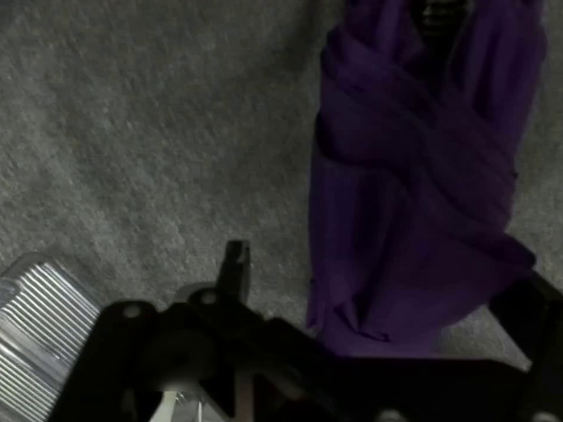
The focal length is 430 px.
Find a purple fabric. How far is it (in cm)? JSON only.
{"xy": [417, 256], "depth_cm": 13.4}
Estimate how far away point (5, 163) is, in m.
0.169
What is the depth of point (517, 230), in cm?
19.3
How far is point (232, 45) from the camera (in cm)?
15.0
